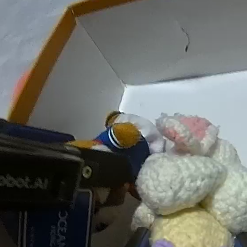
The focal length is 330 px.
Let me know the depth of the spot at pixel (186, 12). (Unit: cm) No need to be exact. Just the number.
26

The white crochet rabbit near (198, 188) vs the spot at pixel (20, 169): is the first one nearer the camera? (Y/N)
N

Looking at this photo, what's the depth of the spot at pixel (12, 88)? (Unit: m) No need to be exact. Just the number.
0.51

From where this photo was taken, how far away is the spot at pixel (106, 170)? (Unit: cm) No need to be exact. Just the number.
16

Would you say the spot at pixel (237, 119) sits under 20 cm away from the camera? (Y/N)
N

